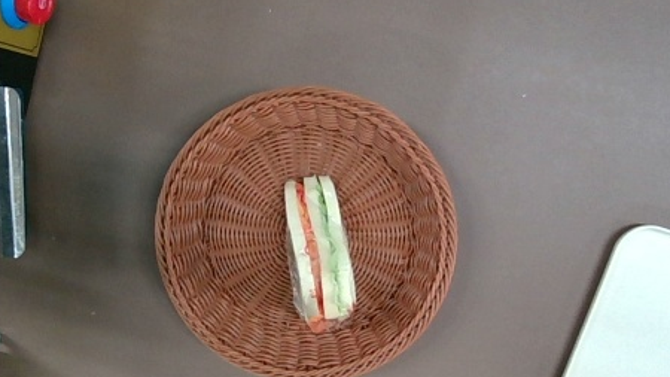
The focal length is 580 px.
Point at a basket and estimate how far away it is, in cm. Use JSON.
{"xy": [212, 219], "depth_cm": 60.6}
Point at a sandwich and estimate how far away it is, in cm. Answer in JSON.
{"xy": [320, 252], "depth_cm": 52.5}
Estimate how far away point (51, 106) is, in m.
0.601
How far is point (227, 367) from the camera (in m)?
0.646
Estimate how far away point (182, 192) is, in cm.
57.1
